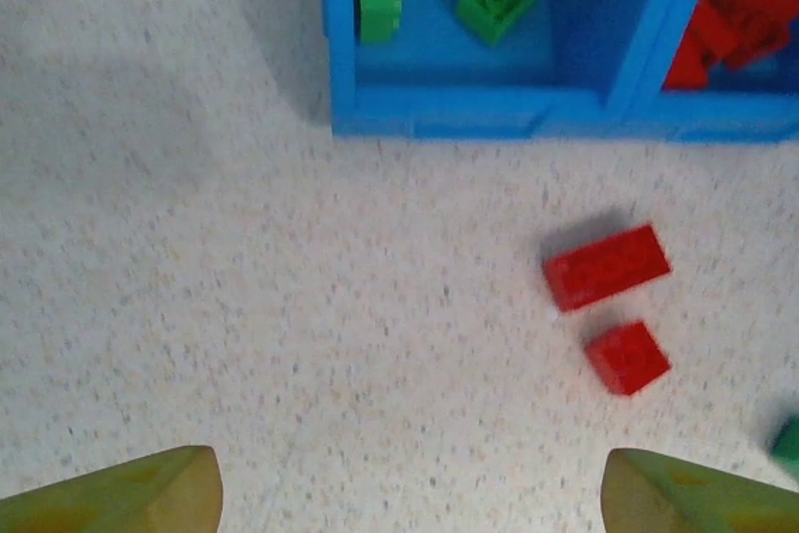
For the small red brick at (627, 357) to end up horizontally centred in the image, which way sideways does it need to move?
Left
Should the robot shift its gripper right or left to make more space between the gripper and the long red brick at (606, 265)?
Left
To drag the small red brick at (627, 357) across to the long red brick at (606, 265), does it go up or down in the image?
Up
